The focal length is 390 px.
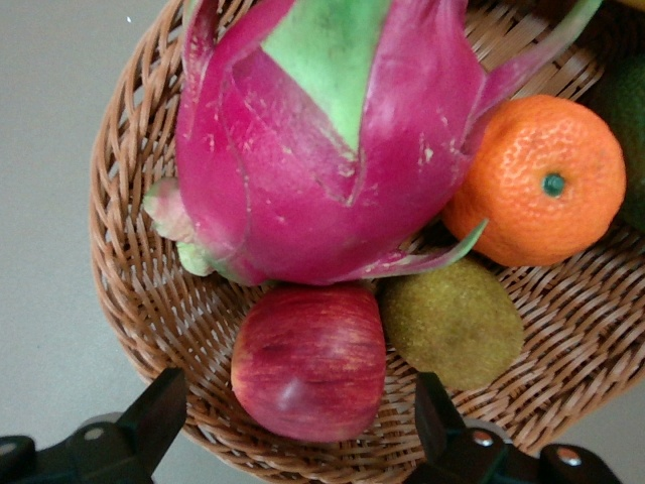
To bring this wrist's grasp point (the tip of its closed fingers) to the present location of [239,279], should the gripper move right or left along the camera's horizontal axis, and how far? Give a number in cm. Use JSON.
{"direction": "left", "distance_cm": 2.3}

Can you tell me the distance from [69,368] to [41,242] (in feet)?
0.26

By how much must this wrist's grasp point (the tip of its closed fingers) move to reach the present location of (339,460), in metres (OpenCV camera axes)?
(0.017, 0.041, 0.023)

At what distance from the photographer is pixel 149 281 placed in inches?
6.78

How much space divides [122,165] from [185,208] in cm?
3.4

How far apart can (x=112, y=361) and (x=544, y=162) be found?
255mm

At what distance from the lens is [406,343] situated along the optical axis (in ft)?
0.59

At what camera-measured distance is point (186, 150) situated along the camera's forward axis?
0.422ft

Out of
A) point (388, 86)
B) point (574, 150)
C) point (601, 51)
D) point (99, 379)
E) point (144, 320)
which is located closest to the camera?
point (388, 86)

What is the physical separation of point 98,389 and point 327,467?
6.18 inches

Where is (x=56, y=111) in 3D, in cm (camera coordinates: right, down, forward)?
(-14.7, -7.4, 21.1)

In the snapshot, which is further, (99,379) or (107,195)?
(99,379)

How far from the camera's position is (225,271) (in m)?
0.15

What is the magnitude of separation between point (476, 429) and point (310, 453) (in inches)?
4.06

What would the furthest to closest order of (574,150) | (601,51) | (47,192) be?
(47,192) → (601,51) → (574,150)

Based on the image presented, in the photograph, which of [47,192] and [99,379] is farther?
[99,379]

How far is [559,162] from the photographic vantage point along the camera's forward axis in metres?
0.14

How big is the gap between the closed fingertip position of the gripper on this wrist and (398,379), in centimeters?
7.0

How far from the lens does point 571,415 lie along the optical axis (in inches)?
6.87

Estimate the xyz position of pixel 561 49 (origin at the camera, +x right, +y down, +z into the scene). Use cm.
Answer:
(6.9, -5.7, 11.2)

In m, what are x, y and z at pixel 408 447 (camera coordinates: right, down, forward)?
(0.040, 0.097, 0.188)

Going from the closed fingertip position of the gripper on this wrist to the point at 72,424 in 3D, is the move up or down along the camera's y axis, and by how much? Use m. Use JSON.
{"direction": "down", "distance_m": 0.052}

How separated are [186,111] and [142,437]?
0.336 feet

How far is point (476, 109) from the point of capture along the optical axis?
117mm

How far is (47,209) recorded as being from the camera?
222 mm

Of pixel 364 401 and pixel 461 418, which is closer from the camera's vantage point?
pixel 461 418

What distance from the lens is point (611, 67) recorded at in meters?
0.19
